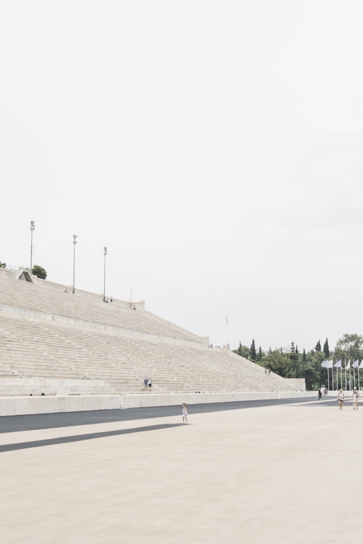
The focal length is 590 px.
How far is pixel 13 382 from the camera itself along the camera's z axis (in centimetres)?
3306

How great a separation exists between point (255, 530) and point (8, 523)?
3.16 meters

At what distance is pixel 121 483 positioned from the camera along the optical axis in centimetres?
1049

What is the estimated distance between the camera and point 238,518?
7945 millimetres

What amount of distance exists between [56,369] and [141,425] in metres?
17.1

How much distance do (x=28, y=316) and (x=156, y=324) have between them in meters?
30.9

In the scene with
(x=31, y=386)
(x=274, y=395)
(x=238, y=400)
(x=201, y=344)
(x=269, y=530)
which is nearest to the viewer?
(x=269, y=530)

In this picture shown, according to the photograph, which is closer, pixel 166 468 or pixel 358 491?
pixel 358 491

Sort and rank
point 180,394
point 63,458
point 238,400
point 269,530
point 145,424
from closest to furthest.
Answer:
point 269,530 < point 63,458 < point 145,424 < point 180,394 < point 238,400

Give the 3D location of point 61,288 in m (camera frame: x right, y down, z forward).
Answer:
(-15.26, 2.05, 74.62)

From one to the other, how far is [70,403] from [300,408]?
15970 millimetres

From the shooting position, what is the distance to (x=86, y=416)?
95.1ft

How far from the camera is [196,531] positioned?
7.24 m

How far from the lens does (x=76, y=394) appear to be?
36.1 metres

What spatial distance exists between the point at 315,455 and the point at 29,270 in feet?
213

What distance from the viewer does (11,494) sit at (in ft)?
31.6

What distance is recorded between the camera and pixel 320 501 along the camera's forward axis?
9039mm

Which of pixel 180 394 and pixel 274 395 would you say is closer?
pixel 180 394

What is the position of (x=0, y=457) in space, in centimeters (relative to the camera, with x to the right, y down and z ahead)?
(-432, 443, 1403)

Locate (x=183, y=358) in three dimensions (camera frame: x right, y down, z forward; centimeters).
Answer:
(17, 899, 6109)

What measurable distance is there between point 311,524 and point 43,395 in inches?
1075

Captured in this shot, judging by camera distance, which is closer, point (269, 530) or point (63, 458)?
point (269, 530)

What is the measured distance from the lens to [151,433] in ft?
67.2
